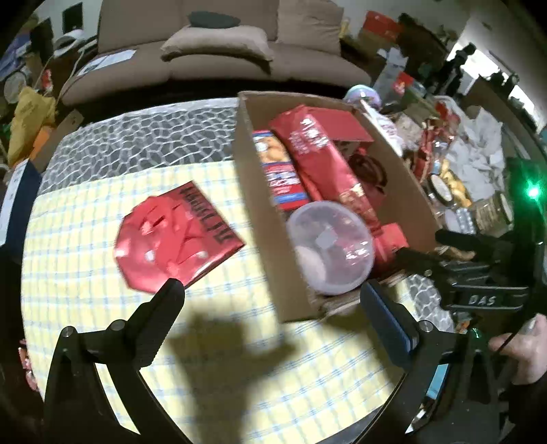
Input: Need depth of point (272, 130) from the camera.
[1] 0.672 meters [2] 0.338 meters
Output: [2]
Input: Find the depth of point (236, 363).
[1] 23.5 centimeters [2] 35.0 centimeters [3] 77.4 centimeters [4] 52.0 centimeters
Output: [1]
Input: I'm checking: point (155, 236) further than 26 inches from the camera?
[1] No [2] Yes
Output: [1]
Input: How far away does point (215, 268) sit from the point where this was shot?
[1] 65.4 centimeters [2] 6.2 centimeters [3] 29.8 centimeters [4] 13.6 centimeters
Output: [3]
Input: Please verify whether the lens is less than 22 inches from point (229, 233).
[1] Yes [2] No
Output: [1]
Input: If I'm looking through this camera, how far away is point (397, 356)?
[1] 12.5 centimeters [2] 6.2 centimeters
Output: [2]
